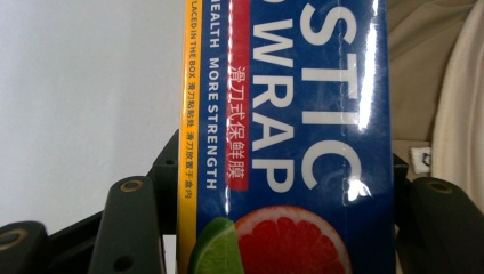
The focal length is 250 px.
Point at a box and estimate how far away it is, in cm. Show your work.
Pixel: (287, 186)
Edges: (180, 137), (389, 137)
Apparent size = 389 - 180 = 209 px
True size ≈ 5.7 cm
Depth = focal length × true size / apparent size = 250 × 5.7 / 209 = 6.8 cm
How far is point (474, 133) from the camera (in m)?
0.153
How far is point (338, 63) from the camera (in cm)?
6.6
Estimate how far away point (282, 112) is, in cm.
6.6
